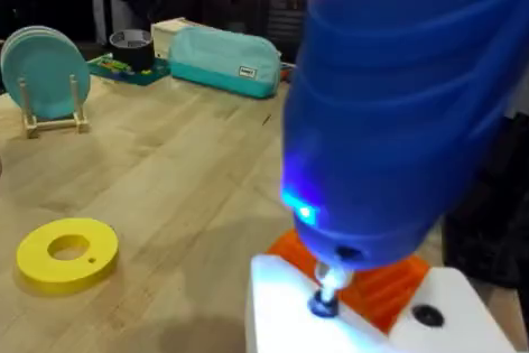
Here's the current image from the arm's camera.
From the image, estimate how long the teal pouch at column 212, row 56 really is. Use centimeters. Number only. 22.4
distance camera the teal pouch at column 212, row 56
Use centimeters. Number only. 77.5
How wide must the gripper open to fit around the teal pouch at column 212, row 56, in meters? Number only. 0.101
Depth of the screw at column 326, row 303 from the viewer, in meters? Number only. 0.126
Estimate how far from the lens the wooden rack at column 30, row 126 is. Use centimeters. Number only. 57.4
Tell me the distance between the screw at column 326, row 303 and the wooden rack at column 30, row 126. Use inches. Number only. 22.2
